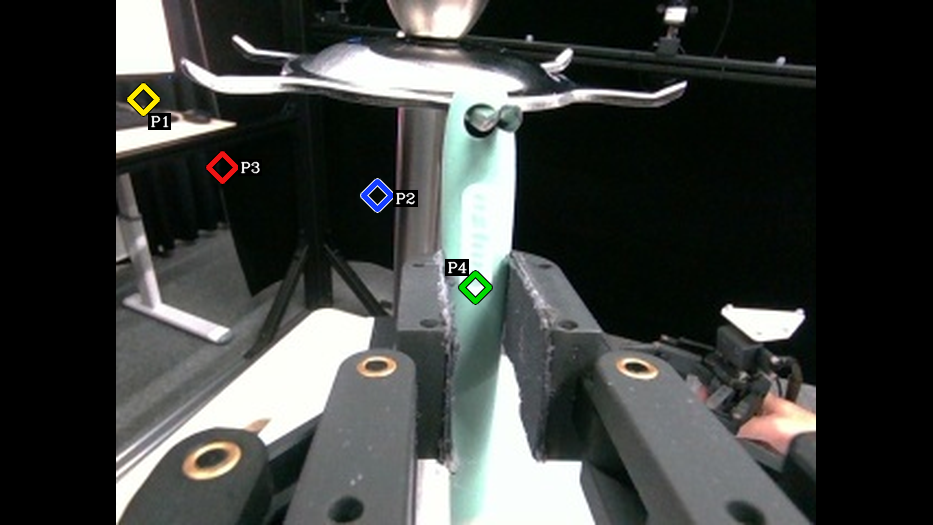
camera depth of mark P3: 5 feet
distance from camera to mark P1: 7 feet
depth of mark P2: 6 feet
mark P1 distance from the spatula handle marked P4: 8 feet
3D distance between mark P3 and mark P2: 2 feet
